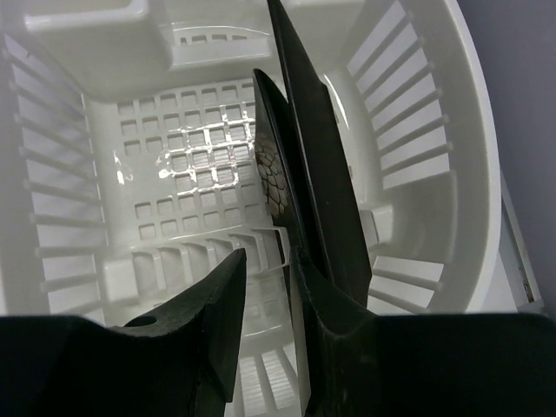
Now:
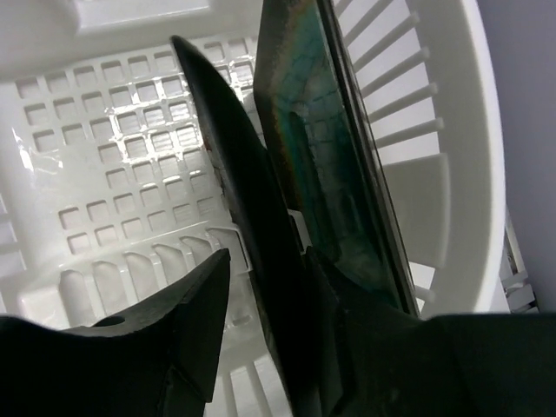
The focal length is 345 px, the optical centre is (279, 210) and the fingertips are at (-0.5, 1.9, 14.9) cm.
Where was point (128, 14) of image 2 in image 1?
[209, 56]
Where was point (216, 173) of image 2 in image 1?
[264, 184]
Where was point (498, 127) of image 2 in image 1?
[494, 148]
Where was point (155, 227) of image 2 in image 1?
[209, 224]
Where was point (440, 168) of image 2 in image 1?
[450, 182]
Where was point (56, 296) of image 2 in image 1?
[130, 267]
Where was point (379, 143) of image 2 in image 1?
[402, 165]
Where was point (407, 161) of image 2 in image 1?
[425, 177]
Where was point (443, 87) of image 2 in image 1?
[452, 117]
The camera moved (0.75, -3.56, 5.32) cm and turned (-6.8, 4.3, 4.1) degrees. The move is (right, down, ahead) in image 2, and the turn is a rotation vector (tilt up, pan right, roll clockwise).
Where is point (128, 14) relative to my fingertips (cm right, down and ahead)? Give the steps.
In image 1: (209, 56)
Lens distortion: small
With the camera's turn undone = (209, 56) rotated by (6.8, -4.3, -4.1) degrees = (163, 7)
Shift in x = 163 − 128 = 35 px
Pixels from centre = 163 − 279 = -116 px
Depth = (focal length × move right − pixels from centre × move ahead) ÷ shift = (345 × 0.75 − (-116) × 5.32) ÷ 35 = (258.75 − (-617.12)) ÷ 35 = 875.87 ÷ 35 = 25.0 cm
Right of the camera ≈ -11.2 cm
Down from the camera ≈ -14.5 cm
From the fingertips = (right, down, depth) − fingertips = (-11.2, -14.5, 25.0) − (-0.5, 1.9, 14.9) = (-10.7, -16.4, 10.1) cm
Between the fingers? no
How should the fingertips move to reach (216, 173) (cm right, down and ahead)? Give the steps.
In image 1: (264, 184)
Lens distortion: small
With the camera's turn undone = (264, 184) rotated by (6.8, -4.3, -4.1) degrees = (234, 144)
Shift in y = 144 − 173 = -29 px
Pixels from centre = 144 − 210 = -66 px
Depth = (focal length × move down − pixels from centre × move ahead) ÷ shift = (345 × (-3.56) − (-66) × 5.32) ÷ (-29) = (-1228.2 − (-351.12)) ÷ (-29) = -877.08 ÷ (-29) = 30.2 cm
Right of the camera = (x − centre x) × depth ÷ focal length = (216 − 279) × 30.2 ÷ 345 = -5.5 cm
Down from the camera = (y − centre y) × depth ÷ focal length = (173 − 210) × 30.2 ÷ 345 = -3.2 cm
From the fingertips = (right, down, depth) − fingertips = (-5.5, -3.2, 30.2) − (-0.5, 1.9, 14.9) = (-5.0, -5.1, 15.3) cm
Between the fingers? no
